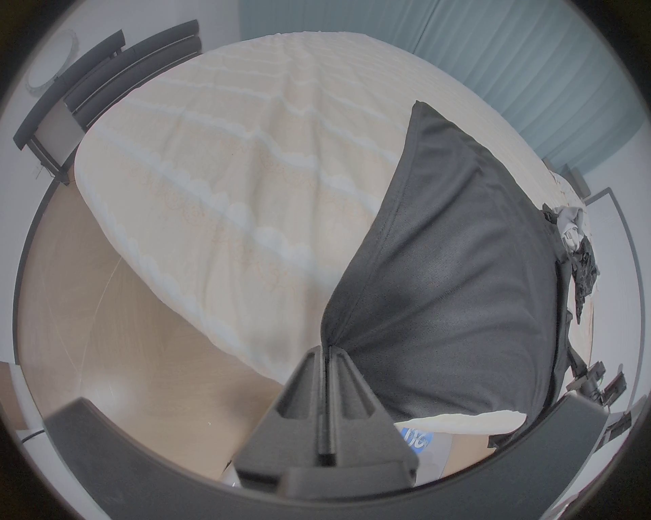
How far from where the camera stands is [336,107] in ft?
0.58

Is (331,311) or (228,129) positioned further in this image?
(228,129)

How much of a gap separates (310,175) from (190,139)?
134mm

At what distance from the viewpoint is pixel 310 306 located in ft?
0.37

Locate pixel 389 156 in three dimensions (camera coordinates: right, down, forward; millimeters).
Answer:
(71, -111, 166)

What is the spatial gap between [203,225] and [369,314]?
0.13m

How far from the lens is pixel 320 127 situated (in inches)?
6.29

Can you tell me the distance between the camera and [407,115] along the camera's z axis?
209 millimetres

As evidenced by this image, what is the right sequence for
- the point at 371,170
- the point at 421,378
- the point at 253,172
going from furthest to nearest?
the point at 371,170, the point at 253,172, the point at 421,378

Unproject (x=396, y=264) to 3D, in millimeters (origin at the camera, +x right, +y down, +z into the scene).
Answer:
(50, 3, 117)

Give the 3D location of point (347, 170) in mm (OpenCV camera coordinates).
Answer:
(21, -81, 148)

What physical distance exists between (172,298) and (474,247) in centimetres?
24.6

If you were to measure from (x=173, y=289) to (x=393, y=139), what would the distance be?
26.6cm

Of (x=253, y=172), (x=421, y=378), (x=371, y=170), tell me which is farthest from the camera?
(x=371, y=170)

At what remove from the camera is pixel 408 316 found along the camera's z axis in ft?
0.36

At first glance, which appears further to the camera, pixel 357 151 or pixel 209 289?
pixel 357 151

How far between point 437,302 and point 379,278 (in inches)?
1.92

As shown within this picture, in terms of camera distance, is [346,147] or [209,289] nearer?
[209,289]

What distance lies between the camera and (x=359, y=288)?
0.356 ft

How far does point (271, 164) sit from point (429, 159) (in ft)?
0.50

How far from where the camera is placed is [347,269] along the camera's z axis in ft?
0.37

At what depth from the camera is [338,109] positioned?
17.7 cm

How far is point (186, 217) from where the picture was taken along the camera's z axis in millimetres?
111
